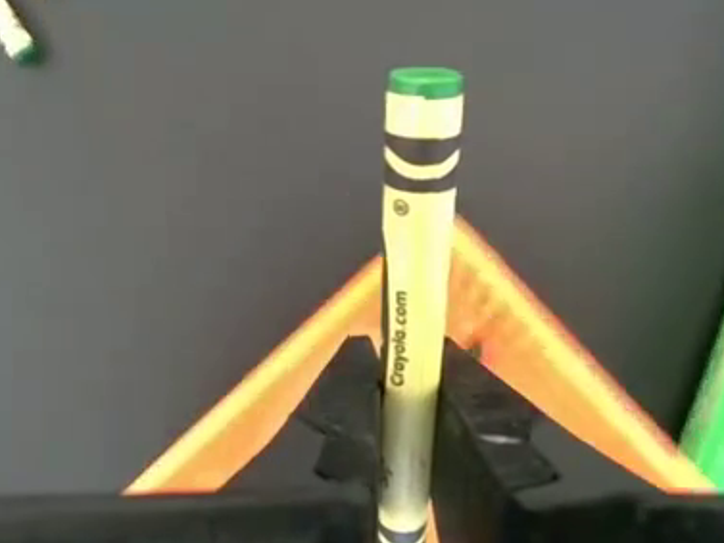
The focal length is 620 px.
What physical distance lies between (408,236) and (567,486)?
0.034 m

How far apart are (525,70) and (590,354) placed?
0.326 feet

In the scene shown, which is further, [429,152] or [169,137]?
[169,137]

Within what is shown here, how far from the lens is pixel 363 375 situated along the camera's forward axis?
0.290ft

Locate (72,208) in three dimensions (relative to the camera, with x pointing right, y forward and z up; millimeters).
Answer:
(-104, 219, 23)

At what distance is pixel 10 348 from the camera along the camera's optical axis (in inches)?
8.97

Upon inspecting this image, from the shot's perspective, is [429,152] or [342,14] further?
[342,14]

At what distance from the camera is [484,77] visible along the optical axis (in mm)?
206

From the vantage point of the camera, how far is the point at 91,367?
227 mm

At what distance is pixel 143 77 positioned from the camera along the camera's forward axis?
0.694ft

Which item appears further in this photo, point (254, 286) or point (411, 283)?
point (254, 286)

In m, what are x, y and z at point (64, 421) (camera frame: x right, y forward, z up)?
(-0.112, 0.231, -0.056)

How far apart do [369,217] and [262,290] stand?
0.151 feet

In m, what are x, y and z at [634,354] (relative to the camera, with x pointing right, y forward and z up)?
(0.094, 0.217, -0.028)

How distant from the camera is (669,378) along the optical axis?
21.8 cm

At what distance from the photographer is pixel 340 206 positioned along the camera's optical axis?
0.704 feet

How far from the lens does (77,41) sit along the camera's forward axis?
0.211 metres

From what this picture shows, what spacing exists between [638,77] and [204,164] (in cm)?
14.8

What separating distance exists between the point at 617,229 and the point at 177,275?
15.3 cm

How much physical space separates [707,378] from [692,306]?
25mm

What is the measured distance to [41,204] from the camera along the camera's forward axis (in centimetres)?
21.9
